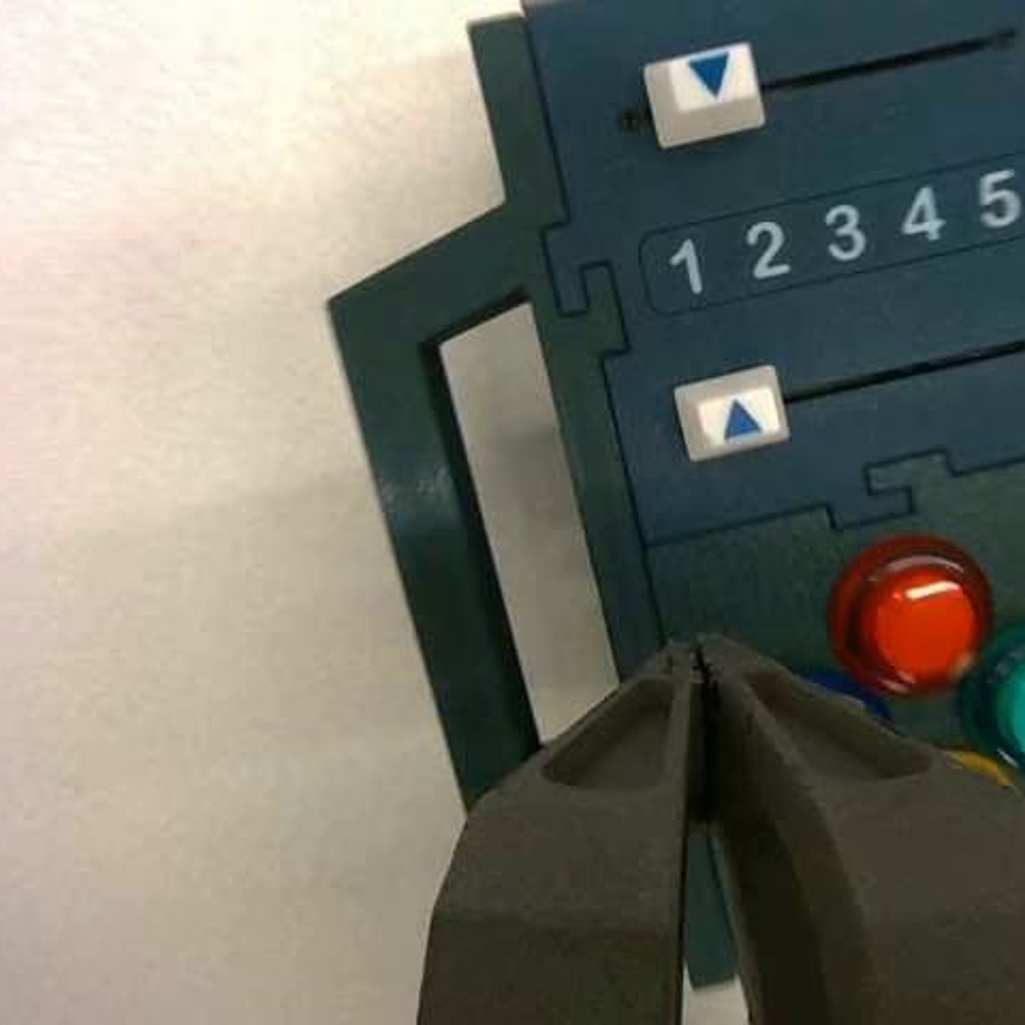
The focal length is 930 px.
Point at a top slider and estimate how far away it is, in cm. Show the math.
Position in the image: (707, 97)
Opposite edges: (651, 107), (760, 83)
Apparent size = sqrt((760 - 651)**2 + (107 - 83)**2) = 112 px
Physical size ~ 1.9 cm
Depth = focal length * physical size / apparent size = 930 * 1.9 / 112 = 15.8 cm
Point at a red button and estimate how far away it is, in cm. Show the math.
Position in the image: (908, 616)
Opposite edges: (827, 615), (991, 615)
Apparent size = 991 - 827 = 164 px
Physical size ~ 3.2 cm
Depth = focal length * physical size / apparent size = 930 * 3.2 / 164 = 18.1 cm
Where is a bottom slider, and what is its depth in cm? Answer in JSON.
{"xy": [731, 413], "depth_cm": 16.9}
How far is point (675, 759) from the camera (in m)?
0.095
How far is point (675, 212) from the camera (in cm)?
17.0
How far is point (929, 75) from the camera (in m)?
0.169
